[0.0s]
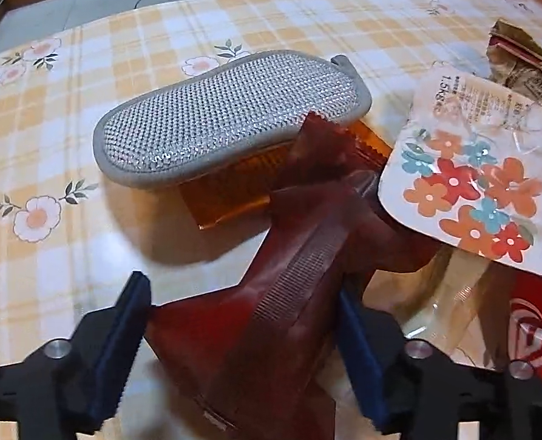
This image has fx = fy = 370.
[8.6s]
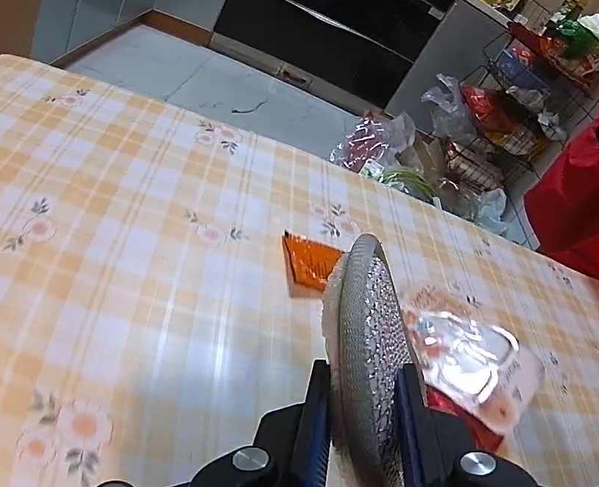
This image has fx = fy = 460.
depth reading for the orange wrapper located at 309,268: 452 mm
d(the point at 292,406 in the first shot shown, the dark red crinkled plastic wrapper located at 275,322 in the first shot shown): 26 mm
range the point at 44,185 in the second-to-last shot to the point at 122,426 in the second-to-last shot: 137 mm
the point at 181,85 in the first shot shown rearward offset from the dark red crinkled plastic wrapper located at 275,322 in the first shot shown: 102 mm
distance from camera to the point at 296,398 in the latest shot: 346 mm
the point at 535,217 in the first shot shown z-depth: 128 mm
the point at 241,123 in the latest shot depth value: 1599 mm
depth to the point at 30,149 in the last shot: 409 mm
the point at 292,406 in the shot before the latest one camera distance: 98 mm
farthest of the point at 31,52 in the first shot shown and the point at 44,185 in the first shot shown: the point at 31,52 in the first shot shown
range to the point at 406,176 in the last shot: 1469 mm
